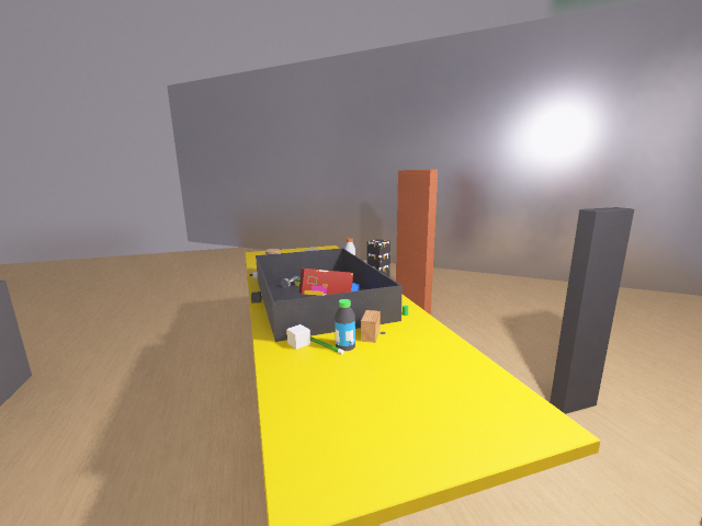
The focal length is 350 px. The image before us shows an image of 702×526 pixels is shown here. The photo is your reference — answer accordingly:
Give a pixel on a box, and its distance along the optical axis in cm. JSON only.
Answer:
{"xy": [325, 282], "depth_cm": 115.8}

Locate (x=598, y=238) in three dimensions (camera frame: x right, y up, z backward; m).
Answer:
(1.037, 0.103, -1.453)

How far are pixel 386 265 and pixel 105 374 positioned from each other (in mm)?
1845

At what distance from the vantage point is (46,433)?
1590 mm

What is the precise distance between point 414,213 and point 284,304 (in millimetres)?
1898

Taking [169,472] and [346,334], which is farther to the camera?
[169,472]

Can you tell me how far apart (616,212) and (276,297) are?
144.4 centimetres

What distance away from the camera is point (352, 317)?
3.005 ft

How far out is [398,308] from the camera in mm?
1096

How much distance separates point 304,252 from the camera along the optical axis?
5.139ft

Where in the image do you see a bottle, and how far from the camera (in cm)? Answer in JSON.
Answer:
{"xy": [344, 327], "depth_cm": 91.1}

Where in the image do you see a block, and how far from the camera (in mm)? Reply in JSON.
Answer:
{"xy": [298, 336], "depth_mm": 939}

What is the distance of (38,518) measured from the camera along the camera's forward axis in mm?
1194

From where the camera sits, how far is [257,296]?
4.192 ft

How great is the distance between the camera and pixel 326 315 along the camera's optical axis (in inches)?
40.10

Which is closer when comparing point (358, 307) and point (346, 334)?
point (346, 334)

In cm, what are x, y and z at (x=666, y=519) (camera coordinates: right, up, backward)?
(105.7, -86.2, -116.1)

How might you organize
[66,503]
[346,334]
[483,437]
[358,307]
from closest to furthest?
[483,437]
[346,334]
[358,307]
[66,503]

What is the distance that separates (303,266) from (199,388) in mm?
973

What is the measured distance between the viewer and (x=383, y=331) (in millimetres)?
1042
